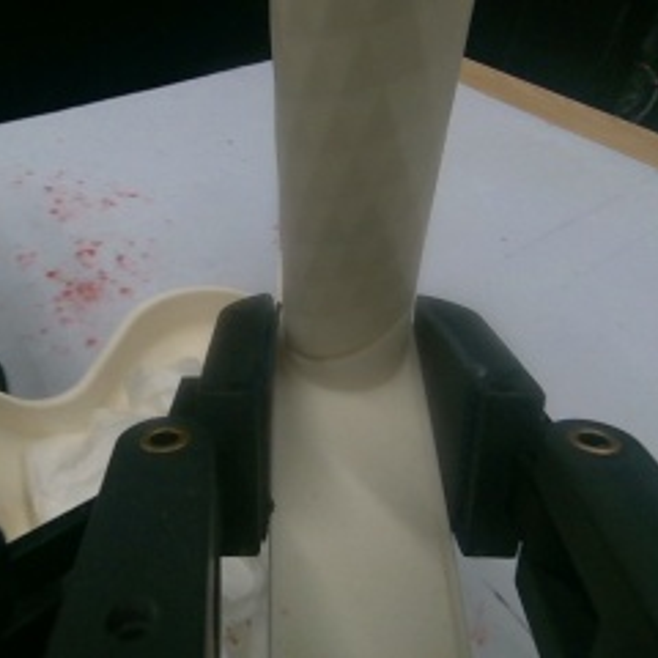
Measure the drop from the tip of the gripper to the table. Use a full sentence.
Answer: The tool tip's height over the table is 3.4 inches.
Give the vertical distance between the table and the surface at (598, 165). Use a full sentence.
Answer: Measured up from the table, the surface at (598, 165) is at 0.0 inches.
